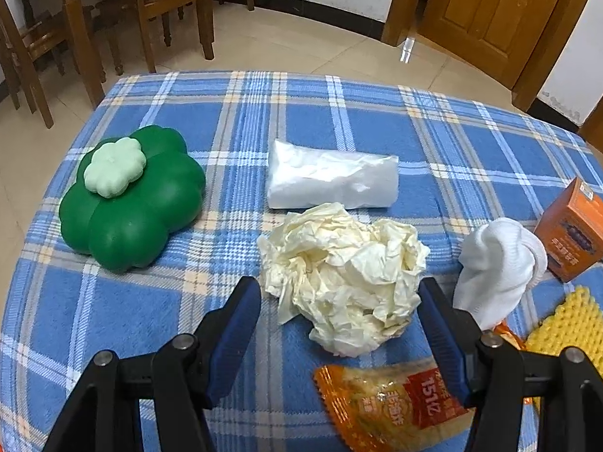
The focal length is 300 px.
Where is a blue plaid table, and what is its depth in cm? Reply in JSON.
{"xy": [175, 311], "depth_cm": 12.2}
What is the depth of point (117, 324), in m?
0.110
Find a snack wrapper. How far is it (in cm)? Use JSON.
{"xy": [394, 407], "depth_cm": 9.8}
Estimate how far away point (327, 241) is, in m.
0.111
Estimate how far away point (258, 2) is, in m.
1.745
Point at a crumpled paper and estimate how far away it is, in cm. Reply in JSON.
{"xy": [345, 272], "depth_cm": 10.5}
